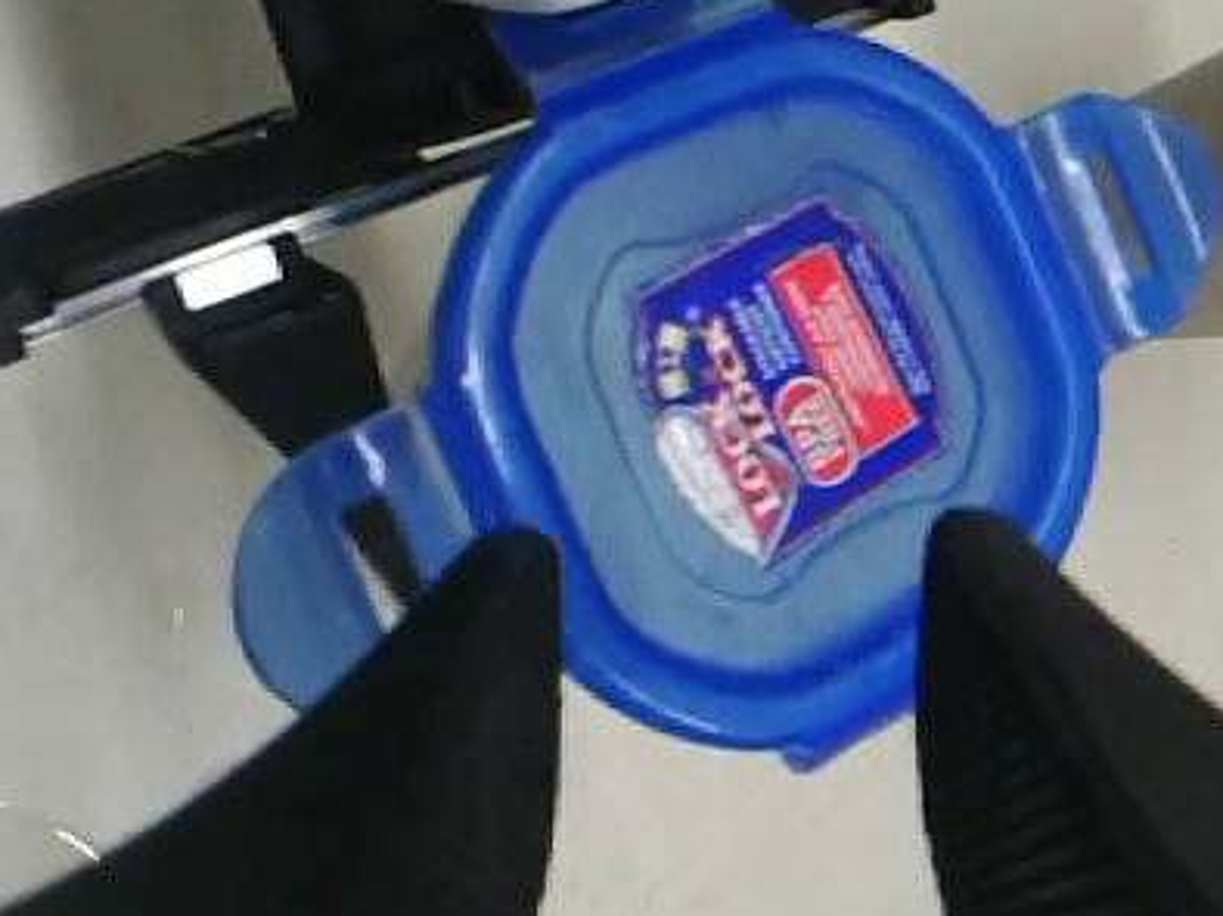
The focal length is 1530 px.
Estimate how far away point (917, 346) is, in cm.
22.9
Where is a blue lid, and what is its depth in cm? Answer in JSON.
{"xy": [774, 312], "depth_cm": 21.9}
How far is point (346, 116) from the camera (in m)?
0.23
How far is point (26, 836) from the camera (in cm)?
31.5
